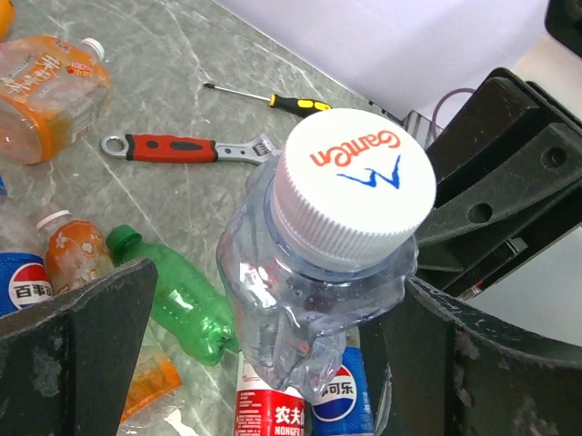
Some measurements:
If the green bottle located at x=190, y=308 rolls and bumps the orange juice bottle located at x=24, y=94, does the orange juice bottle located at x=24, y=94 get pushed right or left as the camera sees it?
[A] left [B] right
[A]
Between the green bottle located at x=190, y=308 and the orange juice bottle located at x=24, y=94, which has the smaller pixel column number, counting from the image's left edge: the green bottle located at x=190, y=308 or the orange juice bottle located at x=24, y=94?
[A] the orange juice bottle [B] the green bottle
[A]
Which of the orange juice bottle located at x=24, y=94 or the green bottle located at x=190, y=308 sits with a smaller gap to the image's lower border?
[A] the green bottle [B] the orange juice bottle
[A]
